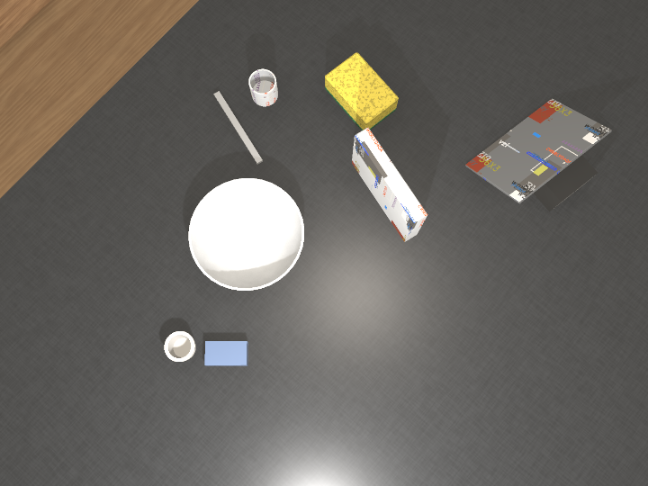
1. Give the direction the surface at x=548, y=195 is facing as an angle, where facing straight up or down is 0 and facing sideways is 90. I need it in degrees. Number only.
89
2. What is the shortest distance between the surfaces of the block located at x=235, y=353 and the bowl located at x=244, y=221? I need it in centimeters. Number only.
6.4
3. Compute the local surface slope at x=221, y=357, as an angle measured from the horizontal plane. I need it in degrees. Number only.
0
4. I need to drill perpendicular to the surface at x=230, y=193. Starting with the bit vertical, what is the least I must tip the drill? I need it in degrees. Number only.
49
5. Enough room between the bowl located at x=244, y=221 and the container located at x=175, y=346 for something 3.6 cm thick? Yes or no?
Yes
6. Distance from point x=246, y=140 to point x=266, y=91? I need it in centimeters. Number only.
7.6
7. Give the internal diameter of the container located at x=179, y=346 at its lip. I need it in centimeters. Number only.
2.9
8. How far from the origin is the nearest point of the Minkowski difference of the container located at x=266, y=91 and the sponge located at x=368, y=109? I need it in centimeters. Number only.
6.6
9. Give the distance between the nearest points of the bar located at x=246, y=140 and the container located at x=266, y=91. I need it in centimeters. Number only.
3.4
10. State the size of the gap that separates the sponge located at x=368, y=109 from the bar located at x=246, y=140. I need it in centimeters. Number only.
12.8
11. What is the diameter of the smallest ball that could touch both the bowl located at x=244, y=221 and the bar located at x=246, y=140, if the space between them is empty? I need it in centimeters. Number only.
4.0
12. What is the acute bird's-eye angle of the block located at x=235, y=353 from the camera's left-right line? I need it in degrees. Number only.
0
